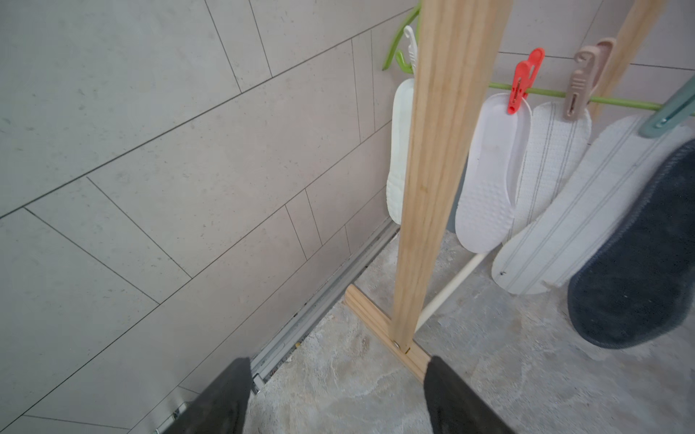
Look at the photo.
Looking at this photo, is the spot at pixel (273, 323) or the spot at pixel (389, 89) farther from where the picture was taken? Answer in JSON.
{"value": "spot at pixel (273, 323)"}
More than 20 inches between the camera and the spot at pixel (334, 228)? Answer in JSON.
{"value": false}
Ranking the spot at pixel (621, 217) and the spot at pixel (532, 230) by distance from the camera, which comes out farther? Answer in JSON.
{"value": "spot at pixel (532, 230)"}
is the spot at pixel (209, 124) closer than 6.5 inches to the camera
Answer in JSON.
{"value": false}
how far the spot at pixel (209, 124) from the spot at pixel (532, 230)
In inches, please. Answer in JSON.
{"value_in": 14.4}
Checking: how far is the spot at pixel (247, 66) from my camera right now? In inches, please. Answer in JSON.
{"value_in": 8.5}
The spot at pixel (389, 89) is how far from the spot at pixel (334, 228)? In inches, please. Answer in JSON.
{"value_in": 8.4}
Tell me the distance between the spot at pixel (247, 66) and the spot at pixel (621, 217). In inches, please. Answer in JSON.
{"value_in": 14.2}
